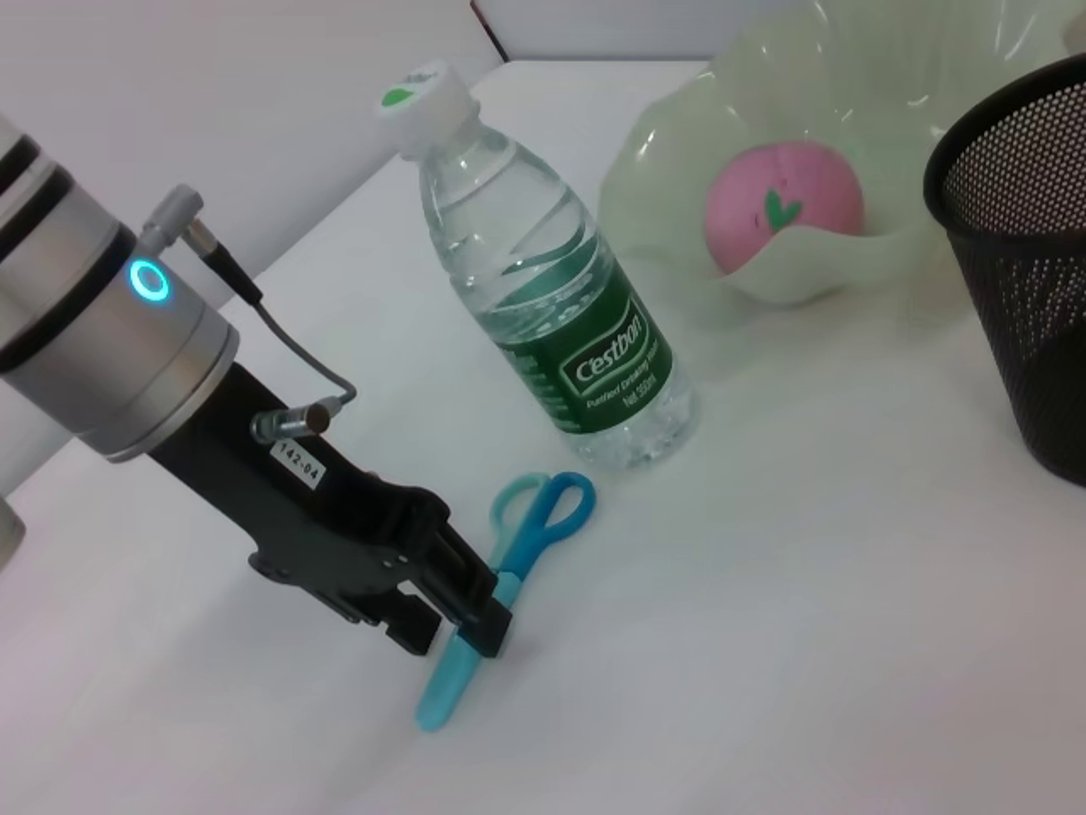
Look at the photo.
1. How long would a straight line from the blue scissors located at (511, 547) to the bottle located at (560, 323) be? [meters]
0.105 meters
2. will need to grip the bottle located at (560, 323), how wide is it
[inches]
2.2 inches
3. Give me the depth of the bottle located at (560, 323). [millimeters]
371 millimeters
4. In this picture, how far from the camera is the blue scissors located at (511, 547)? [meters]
0.424 meters
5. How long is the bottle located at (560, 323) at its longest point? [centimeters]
17.9 centimeters
